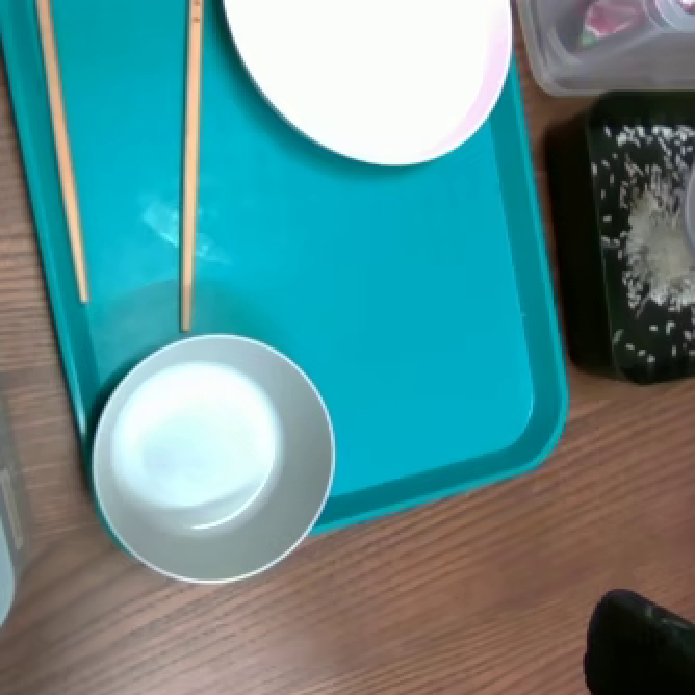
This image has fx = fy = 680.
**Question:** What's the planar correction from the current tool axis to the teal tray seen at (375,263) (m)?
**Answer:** right 0.064, then down 0.046

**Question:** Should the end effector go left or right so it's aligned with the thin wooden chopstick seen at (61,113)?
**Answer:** left

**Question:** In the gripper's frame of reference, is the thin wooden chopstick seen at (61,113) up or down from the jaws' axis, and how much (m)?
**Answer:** up 0.041

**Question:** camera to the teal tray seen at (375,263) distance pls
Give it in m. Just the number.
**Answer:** 0.406

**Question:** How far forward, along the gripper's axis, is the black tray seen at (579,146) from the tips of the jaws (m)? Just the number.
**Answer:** 0.374

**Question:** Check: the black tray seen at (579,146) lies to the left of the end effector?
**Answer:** nope

